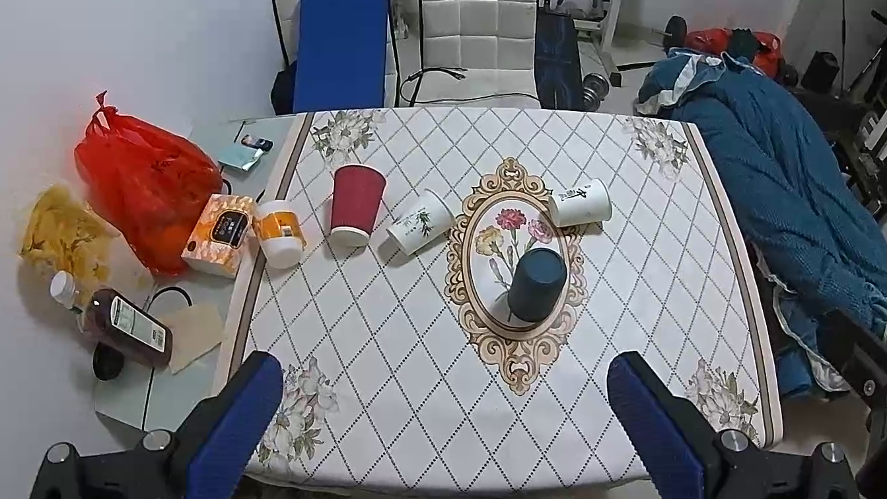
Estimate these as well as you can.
A crop window is centered on the orange-and-white jar. To re-center it on the dark teal cup seen at x=536, y=285, which way should it slide, left or right?
1: left
2: right
Answer:
2
Which arrow key, right or left, moves a cursor on this image from the red paper cup seen at x=356, y=206 toward the dark teal cup seen at x=536, y=285?
1: left
2: right
Answer:
2
Suppose you trimmed away the right half of the picture. Would most of the orange-and-white jar remain?
1: yes
2: no
Answer:
1
